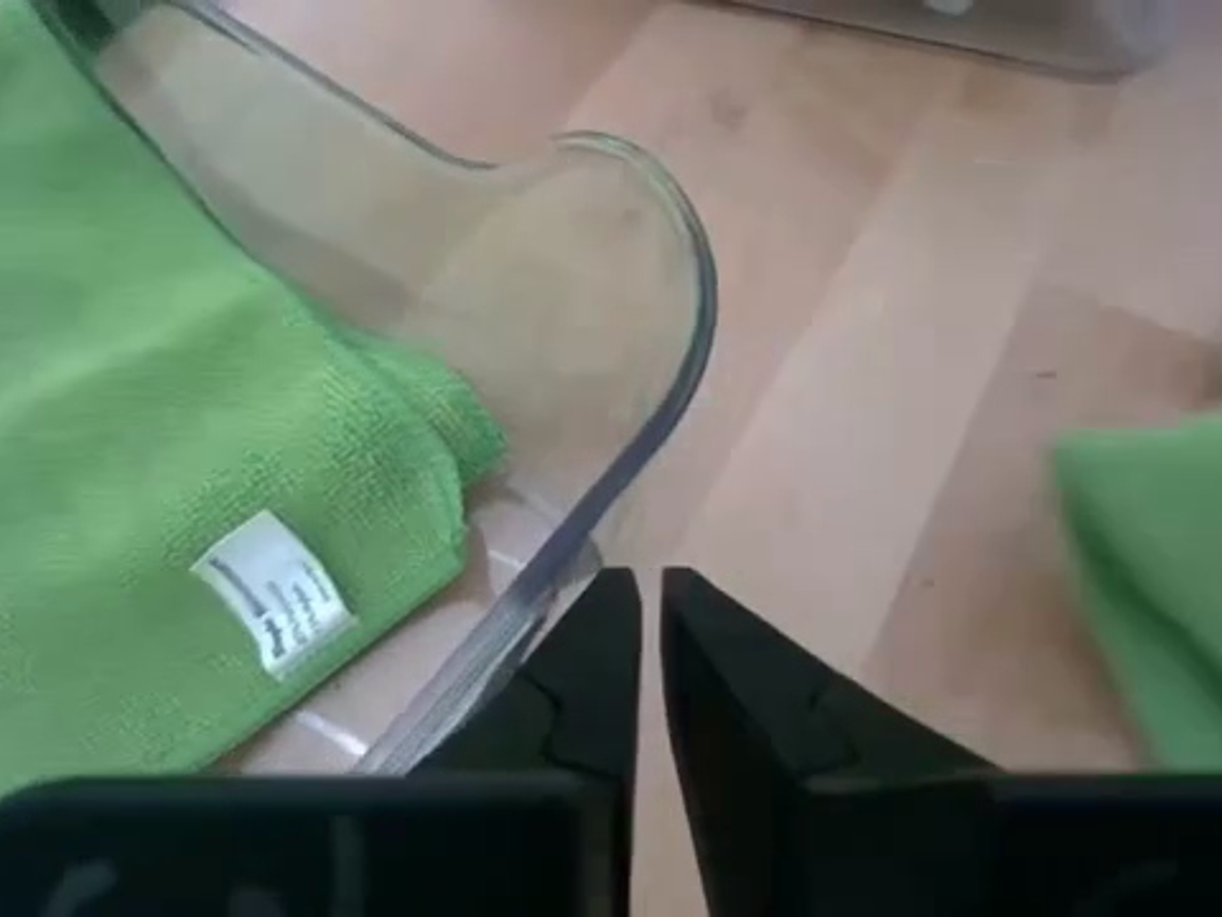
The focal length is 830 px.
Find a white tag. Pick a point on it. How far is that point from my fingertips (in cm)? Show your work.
Where the fingertips would meet: at (651, 610), depth ~ 11.0 cm
White tag: at (258, 564), depth ~ 16.9 cm
Ahead = object depth - fingertip depth = 16.9 - 11.0 = 5.9 cm
Right of the fingertips ~ -7.5 cm
Down from the fingertips ~ 0.1 cm
Distance = sqrt(ahead**2 + right**2 + down**2) = sqrt(5.9**2 + (-7.5)**2 + 0.1**2) = 9.5 cm
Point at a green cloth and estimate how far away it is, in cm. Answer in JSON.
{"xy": [54, 390], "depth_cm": 18.0}
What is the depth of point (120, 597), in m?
0.16
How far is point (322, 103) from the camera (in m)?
0.26
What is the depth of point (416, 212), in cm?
23.5
